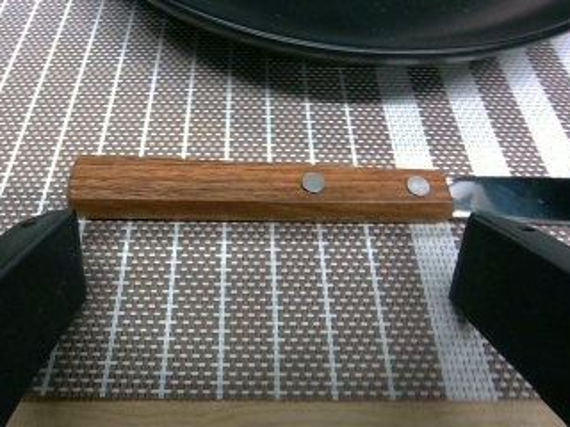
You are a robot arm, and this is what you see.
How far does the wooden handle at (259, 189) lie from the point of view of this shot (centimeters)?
Its depth is about 9.8 cm.
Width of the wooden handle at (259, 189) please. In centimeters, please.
I'd say 1.5 cm.
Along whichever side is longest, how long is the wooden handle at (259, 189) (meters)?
0.097 m, roughly.
